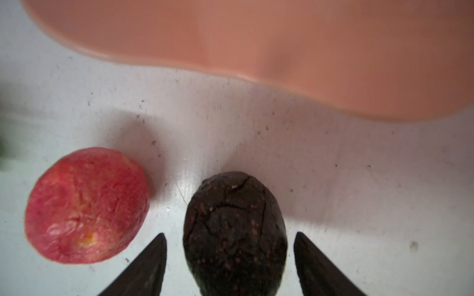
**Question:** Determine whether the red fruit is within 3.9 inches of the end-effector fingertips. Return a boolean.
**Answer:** true

